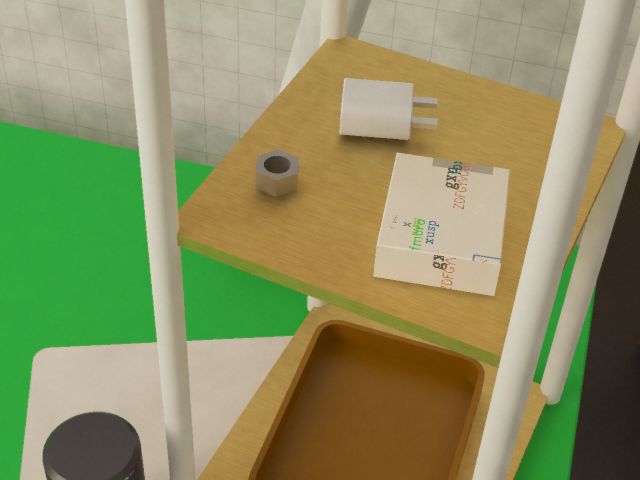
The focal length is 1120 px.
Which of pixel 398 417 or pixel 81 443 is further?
pixel 398 417

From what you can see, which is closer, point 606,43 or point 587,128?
point 606,43

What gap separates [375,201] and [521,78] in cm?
53.6

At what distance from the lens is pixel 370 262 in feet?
2.12

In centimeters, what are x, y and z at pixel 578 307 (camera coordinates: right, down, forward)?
(20.1, 5.2, 86.6)

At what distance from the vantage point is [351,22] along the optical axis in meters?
0.90

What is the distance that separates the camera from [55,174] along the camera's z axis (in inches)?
44.96

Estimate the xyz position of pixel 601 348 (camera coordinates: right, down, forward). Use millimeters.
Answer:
(545, 210, 2163)

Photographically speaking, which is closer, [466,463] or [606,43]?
[606,43]

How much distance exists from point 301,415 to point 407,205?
32.5 cm

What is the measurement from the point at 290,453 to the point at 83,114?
643 millimetres

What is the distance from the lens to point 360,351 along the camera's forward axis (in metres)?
0.97

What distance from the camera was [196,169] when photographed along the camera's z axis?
1156 millimetres

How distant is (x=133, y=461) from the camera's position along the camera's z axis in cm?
75.1

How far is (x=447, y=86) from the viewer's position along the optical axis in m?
0.77

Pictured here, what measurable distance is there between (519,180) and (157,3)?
0.27m

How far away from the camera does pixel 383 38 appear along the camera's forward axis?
1.18m

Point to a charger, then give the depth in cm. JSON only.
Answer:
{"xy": [382, 109], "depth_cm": 71.1}
